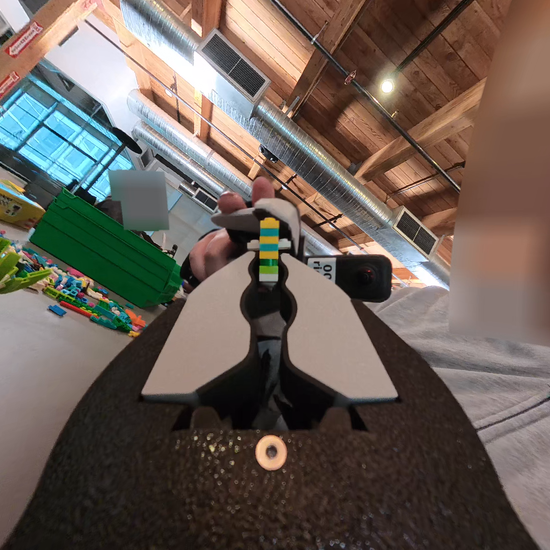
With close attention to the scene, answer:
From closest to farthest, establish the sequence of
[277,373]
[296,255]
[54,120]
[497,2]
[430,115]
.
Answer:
[277,373], [296,255], [497,2], [430,115], [54,120]

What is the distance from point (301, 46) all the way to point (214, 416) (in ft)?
11.599

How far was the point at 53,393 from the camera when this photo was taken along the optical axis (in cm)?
16.4

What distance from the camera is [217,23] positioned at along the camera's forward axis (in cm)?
284.0

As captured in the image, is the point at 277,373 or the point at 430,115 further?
the point at 430,115

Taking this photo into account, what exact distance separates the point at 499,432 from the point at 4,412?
0.332 metres

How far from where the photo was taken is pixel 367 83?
2.641m

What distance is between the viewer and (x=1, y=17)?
10.810ft

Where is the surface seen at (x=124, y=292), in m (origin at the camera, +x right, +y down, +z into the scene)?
(-0.331, 0.038, 0.547)

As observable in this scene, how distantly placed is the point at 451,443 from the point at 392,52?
3196mm

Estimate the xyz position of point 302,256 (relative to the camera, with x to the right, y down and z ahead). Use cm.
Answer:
(2.3, -1.6, 22.6)

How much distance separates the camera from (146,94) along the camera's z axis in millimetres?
4825

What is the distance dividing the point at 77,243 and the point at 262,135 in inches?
110.55

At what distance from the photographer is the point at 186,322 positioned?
83 mm

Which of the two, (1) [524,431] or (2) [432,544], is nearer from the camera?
(2) [432,544]

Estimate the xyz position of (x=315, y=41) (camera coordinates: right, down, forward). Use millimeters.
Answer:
(302, -1811, 1990)

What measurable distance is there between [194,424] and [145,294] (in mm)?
567

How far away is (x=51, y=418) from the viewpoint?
0.146 meters

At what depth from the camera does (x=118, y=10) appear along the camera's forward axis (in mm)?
2805

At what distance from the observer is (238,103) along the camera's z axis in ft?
8.541

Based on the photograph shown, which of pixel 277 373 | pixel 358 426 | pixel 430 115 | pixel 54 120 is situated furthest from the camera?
pixel 54 120

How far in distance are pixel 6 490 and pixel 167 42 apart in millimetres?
3467

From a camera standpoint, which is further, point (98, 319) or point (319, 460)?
point (98, 319)
